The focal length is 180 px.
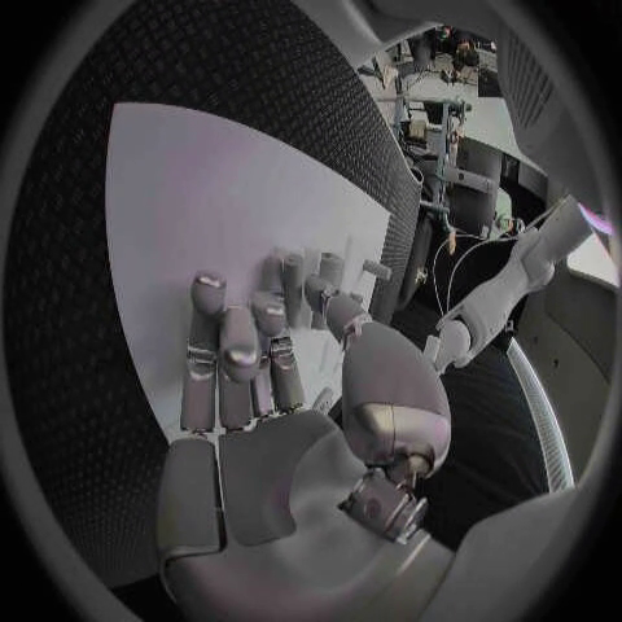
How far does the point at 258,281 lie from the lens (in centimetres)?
13.2

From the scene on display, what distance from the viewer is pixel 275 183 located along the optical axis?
0.113m

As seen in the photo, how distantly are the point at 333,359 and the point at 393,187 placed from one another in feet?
0.962

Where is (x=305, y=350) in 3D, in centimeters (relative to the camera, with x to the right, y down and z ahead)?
(-0.2, 4.1, 21.8)

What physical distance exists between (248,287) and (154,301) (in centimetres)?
6.6

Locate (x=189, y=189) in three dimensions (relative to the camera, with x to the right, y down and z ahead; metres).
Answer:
(-0.064, -0.053, 0.074)

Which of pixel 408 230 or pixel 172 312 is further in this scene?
pixel 408 230

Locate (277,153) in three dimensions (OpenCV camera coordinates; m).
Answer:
(-0.021, -0.091, 0.106)

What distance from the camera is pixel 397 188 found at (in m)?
0.307

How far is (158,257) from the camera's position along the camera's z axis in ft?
0.239

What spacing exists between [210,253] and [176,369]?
0.227 feet

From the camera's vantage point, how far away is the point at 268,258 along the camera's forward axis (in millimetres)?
132

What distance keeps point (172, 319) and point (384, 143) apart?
1.079 feet

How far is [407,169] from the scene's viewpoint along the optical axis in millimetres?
333

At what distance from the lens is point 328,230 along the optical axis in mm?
174

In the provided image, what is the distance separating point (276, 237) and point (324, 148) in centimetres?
8.7

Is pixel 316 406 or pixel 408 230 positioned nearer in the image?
pixel 316 406

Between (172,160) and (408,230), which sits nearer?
(172,160)

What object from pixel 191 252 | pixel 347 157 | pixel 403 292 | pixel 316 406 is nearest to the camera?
pixel 191 252

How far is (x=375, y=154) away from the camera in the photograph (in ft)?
0.676

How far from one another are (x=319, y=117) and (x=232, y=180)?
9.8 centimetres

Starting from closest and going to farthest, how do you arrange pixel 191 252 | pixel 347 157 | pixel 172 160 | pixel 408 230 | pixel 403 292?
pixel 172 160 → pixel 191 252 → pixel 347 157 → pixel 408 230 → pixel 403 292

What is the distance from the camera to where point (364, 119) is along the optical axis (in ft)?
0.539
